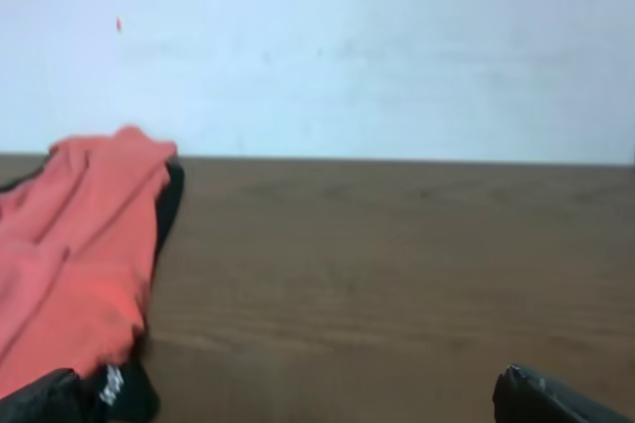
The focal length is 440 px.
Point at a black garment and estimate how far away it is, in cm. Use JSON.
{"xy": [138, 395], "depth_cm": 25.5}
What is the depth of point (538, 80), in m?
0.557
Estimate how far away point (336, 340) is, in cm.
32.6
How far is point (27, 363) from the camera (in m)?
0.262
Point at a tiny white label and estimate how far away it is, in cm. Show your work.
Position in the image: (111, 384)
Edges: (106, 405), (118, 365)
Span in pixels = √((118 − 106)² + (405 − 365)²) = 42 px
True span ≈ 2.4 cm
Depth = focal length × true span ÷ span in pixels = 440 × 2.4 ÷ 42 = 25.1 cm
